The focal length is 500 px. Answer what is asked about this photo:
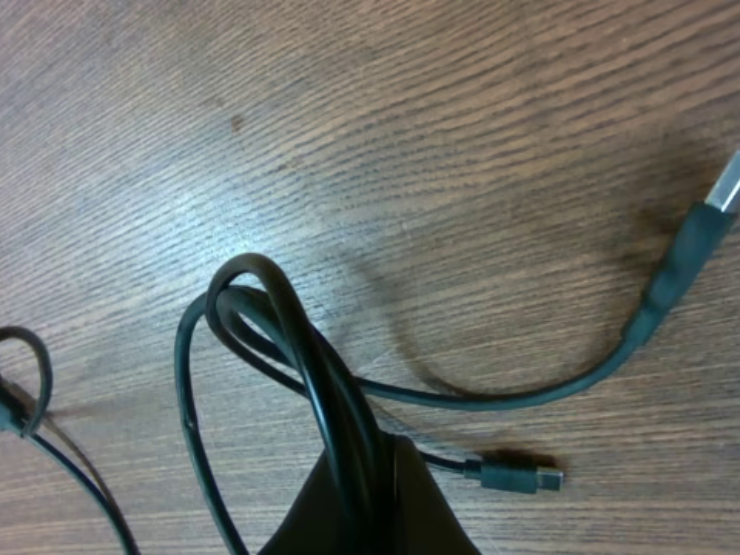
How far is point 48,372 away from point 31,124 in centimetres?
11.4

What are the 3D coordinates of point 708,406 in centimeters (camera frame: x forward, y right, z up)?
(12.5, 8.6, -3.3)

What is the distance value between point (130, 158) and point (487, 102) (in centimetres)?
14.1

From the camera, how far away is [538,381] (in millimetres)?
142

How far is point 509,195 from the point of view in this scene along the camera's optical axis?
13.9 centimetres

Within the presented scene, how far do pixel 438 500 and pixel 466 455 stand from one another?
9.2 centimetres

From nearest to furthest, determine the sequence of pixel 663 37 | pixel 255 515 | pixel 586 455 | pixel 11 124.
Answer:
pixel 663 37
pixel 586 455
pixel 255 515
pixel 11 124

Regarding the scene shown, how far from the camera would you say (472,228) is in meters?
0.144

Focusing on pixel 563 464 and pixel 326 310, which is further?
pixel 326 310

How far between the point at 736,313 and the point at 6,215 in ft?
0.944

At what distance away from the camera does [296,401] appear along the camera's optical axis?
0.179m

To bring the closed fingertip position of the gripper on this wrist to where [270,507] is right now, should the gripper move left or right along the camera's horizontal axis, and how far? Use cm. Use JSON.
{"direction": "left", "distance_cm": 3.8}

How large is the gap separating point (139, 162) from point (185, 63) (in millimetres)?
43

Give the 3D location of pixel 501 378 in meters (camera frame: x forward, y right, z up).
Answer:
(0.146, 0.039, -0.030)

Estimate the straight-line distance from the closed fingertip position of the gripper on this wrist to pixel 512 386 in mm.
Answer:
65

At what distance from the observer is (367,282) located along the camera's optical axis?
0.160 m

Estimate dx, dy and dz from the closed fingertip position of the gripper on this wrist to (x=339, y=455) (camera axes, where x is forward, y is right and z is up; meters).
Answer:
(-0.021, -0.005, 0.008)

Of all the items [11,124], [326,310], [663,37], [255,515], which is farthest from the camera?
[11,124]

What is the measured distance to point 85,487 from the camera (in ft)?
0.766

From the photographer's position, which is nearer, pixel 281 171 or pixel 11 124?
pixel 281 171

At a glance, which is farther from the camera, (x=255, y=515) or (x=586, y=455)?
(x=255, y=515)

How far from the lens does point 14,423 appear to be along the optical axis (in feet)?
0.817

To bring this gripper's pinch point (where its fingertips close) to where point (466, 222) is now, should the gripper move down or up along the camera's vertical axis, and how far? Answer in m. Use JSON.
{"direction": "up", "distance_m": 0.051}

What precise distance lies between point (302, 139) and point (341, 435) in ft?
0.372

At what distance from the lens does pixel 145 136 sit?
0.192 meters

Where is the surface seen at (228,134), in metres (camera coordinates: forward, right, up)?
(0.176, -0.050, 0.050)

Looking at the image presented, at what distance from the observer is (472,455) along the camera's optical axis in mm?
153
